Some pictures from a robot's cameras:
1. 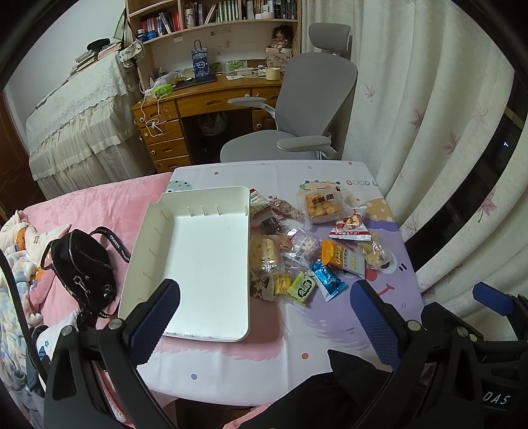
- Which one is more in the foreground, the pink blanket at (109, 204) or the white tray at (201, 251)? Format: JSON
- {"answer": "white tray"}
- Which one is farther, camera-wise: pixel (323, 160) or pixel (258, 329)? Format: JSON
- {"answer": "pixel (323, 160)"}
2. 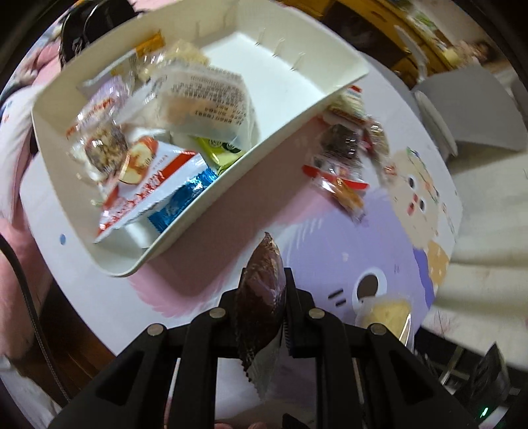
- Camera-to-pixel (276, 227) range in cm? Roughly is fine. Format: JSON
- {"answer_cm": 21}
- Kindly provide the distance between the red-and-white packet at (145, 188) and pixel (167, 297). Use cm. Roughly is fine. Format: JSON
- {"answer_cm": 11}
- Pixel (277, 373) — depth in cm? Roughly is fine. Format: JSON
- {"answer_cm": 19}
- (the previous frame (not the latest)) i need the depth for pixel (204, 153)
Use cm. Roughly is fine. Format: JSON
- {"answer_cm": 177}
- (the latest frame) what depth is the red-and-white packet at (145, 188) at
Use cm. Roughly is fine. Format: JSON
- {"answer_cm": 12}
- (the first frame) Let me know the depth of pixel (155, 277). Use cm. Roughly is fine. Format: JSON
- {"answer_cm": 41}
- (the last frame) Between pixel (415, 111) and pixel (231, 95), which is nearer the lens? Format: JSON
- {"answer": "pixel (231, 95)"}
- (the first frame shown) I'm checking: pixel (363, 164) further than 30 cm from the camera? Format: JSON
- {"answer": true}
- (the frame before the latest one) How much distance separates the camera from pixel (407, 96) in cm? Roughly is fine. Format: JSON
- {"answer_cm": 33}
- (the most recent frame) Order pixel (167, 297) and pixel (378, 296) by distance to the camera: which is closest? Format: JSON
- {"answer": "pixel (167, 297)"}
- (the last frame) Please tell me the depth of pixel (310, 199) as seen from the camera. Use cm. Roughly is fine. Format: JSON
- {"answer_cm": 22}
